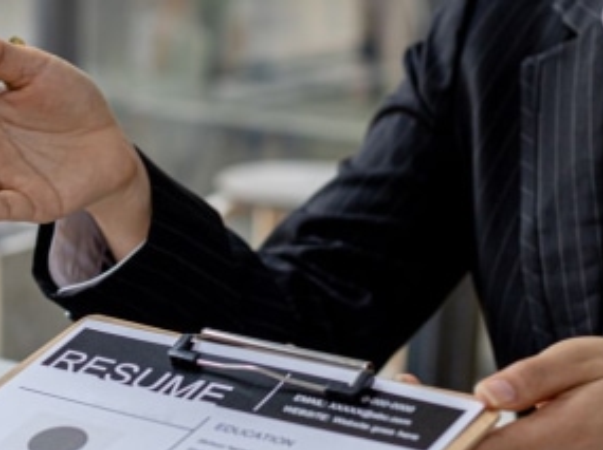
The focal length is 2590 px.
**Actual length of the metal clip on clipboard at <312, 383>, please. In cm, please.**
8.9 centimeters or so.

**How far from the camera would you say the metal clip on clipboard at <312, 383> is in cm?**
About 111.9 centimeters from the camera.

